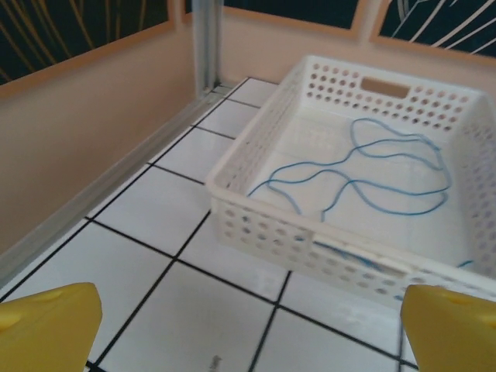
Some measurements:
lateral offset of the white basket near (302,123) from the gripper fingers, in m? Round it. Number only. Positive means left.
-0.08
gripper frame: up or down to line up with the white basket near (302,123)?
down
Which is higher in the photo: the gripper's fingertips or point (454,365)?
the gripper's fingertips
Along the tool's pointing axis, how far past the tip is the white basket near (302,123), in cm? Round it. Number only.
39
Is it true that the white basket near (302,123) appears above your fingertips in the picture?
yes
